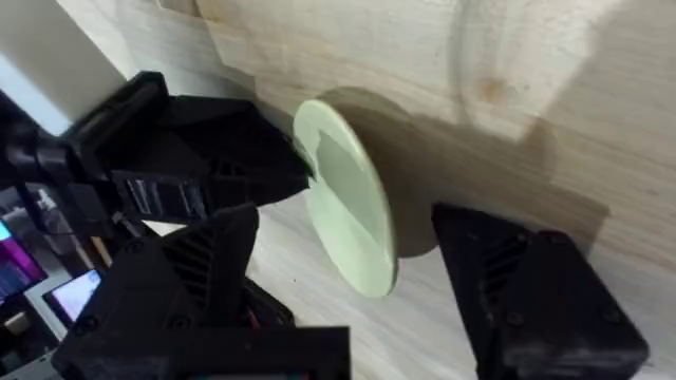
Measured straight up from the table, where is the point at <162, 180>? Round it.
9 cm
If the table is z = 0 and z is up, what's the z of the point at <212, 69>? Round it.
0 cm
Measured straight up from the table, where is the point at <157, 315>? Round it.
14 cm
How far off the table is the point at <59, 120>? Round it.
10 cm
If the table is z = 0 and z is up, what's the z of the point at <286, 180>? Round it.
3 cm
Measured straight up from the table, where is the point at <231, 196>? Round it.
6 cm
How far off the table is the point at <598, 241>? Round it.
0 cm
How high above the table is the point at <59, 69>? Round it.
9 cm
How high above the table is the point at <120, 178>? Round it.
10 cm
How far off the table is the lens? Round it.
15 cm
